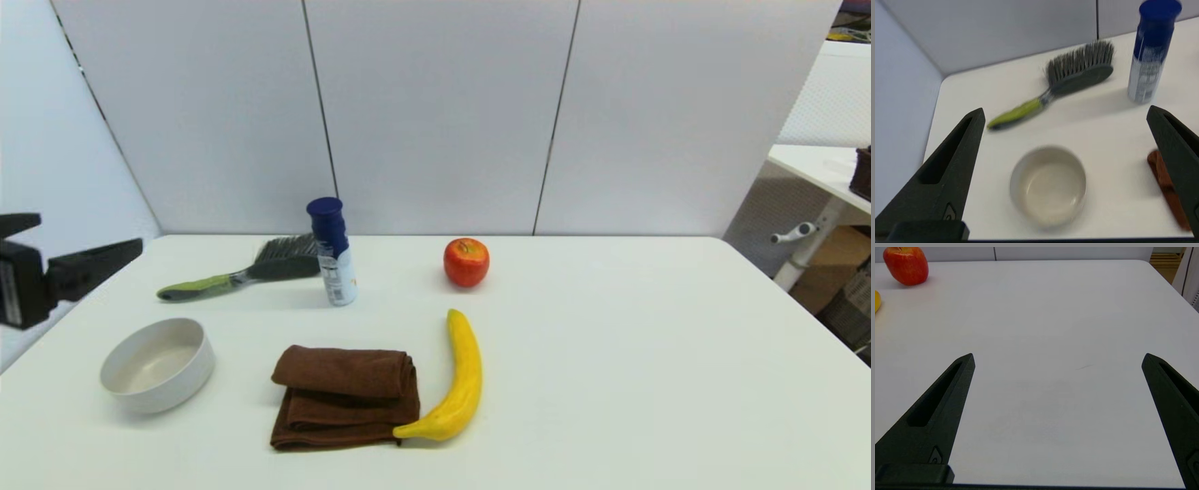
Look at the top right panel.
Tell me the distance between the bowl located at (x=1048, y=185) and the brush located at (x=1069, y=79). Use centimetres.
roughly 20.4 centimetres

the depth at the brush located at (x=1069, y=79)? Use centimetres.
roughly 42.3 centimetres

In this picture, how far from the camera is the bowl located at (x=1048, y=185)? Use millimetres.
roughly 354 millimetres

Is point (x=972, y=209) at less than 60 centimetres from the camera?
yes

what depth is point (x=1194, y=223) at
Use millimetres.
roughly 79 millimetres

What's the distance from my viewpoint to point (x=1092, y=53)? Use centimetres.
roughly 43.4 centimetres

